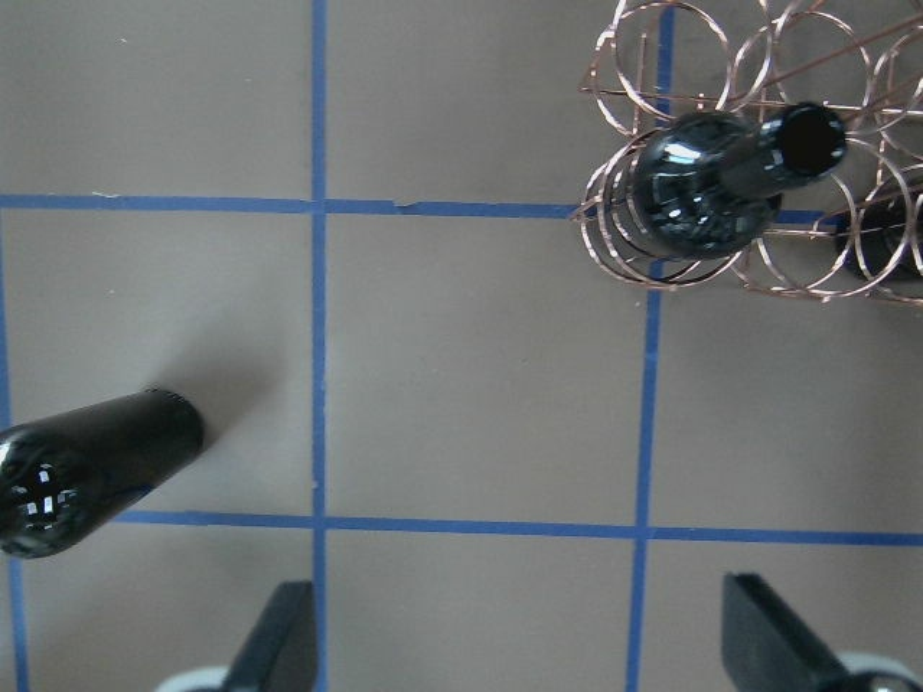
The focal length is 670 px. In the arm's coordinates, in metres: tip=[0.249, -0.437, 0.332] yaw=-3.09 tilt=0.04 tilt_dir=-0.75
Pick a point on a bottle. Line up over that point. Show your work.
Bottle: pixel (75, 467)
Going straight down, the gripper lands at: (496, 396)
Error right in the picture ≈ -0.222 m
Error up in the picture ≈ -0.013 m
Picture right, in the arm's axes = (cos(yaw), sin(yaw)) = (cos(-3.09), sin(-3.09)) = (-0.999, -0.052)
Picture up, in the arm's axes = (-sin(yaw), cos(yaw)) = (0.052, -0.999)
Move = error right * picture right + error up * picture up = -0.222 * (-0.999, -0.052) + (-0.013) * (0.052, -0.999) = (0.221, 0.025) m
Target = tip + move = (0.249, -0.437) + (0.221, 0.025) = (0.470, -0.412) m
Length of the move = sqrt(0.221^2 + 0.025^2) = 0.222 m
Lined up before moving (within 0.02 m)? 0.222 >= 0.02, so no
